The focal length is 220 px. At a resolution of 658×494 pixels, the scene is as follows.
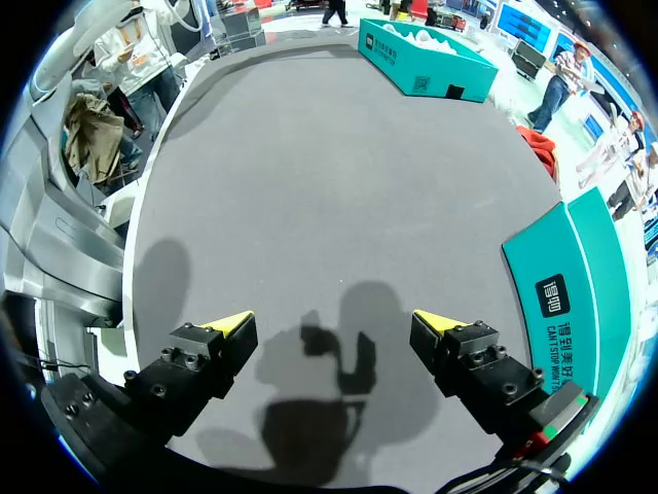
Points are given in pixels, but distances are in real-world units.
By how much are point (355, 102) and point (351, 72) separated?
0.580 feet

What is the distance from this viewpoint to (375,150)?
0.345 metres

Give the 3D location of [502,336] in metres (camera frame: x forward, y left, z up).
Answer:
(0.219, -0.243, -0.143)

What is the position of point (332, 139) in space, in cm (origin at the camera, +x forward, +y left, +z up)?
(35.5, 0.2, 17.1)

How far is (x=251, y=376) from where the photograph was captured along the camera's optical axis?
210 millimetres

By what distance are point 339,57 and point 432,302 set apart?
0.738m

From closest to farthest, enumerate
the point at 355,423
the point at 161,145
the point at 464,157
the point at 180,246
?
the point at 355,423 < the point at 180,246 < the point at 464,157 < the point at 161,145

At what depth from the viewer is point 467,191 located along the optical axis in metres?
0.314

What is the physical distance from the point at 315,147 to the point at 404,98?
280 mm

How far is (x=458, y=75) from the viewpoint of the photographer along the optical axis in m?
0.369

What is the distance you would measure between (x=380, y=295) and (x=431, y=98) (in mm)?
500

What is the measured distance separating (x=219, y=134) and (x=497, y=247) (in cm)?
55.8

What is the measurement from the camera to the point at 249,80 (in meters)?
0.477

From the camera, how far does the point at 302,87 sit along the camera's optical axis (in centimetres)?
43.8

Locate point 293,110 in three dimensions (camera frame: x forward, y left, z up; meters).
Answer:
(0.396, 0.084, 0.264)

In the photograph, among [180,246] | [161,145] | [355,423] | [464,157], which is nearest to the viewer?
[355,423]

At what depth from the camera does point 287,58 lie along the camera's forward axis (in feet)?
1.782

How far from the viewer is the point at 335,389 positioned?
0.677 ft

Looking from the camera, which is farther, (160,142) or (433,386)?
(160,142)

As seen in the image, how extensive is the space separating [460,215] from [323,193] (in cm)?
21.3

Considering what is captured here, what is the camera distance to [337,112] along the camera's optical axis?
390mm

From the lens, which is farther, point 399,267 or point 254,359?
point 399,267

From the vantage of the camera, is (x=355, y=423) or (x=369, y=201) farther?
(x=369, y=201)
